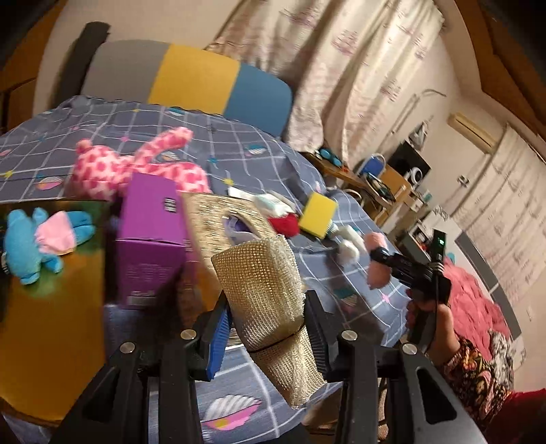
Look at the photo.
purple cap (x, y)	Not in the image
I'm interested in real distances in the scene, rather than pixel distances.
straight-line distance the spot at pixel column 284, row 272 to the spot at pixel column 207, row 219	12.8 cm
the spot at pixel column 328, row 203-the spot at pixel column 126, row 266 closer to camera	The spot at pixel column 126, row 266
